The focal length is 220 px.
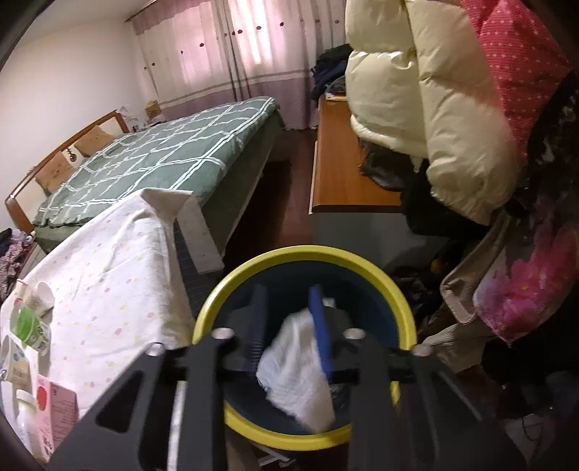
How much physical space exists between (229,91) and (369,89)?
113.39 inches

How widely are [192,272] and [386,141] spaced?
0.502m

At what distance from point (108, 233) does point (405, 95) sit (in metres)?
0.457

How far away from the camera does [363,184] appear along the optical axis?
59.0 centimetres

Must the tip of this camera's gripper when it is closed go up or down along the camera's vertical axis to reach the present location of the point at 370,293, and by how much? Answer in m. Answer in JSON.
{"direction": "down", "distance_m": 0.033}

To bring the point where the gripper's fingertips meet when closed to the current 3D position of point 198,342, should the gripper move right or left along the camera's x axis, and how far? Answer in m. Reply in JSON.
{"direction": "left", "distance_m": 0.034}

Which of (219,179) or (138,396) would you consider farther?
(219,179)

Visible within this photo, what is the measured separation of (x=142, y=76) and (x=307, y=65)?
2451 mm

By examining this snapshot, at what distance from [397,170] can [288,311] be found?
1.503ft

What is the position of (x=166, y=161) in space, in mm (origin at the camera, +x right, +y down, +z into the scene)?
(-633, -398, 1000)

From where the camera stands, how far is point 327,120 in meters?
1.061

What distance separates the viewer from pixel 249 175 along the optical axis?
126.4cm

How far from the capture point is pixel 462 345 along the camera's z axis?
25.3cm

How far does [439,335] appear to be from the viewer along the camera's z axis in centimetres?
31.2

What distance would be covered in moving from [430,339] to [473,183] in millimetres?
340

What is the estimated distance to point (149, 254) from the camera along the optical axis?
25.2cm

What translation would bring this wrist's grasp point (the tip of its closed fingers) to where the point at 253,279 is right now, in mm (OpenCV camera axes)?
(-44, 18, 151)

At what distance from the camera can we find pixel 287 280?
0.297 m

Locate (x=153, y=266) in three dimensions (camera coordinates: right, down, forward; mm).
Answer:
(-166, 37, 239)

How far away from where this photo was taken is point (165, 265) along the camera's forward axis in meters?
0.263

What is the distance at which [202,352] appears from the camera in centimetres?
6.6

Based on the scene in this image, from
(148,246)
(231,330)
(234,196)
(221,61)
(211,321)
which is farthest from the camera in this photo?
(221,61)

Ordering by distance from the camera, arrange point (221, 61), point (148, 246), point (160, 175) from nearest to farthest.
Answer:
point (148, 246) < point (160, 175) < point (221, 61)

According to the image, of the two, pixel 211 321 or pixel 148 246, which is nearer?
pixel 211 321

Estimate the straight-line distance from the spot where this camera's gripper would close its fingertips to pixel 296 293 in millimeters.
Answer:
182

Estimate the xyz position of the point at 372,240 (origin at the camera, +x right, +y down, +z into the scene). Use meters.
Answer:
(0.240, 0.011, 0.596)

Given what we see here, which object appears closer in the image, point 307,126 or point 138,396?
point 138,396
